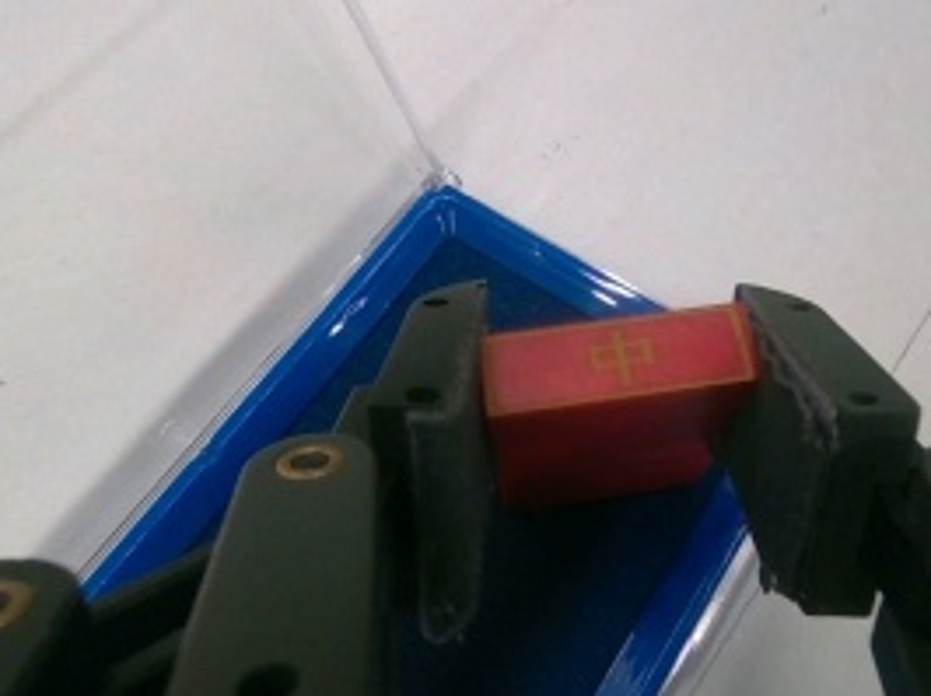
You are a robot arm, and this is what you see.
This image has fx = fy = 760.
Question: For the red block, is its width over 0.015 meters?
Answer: yes

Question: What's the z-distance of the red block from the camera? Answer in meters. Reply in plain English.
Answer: About 0.097 meters from the camera.

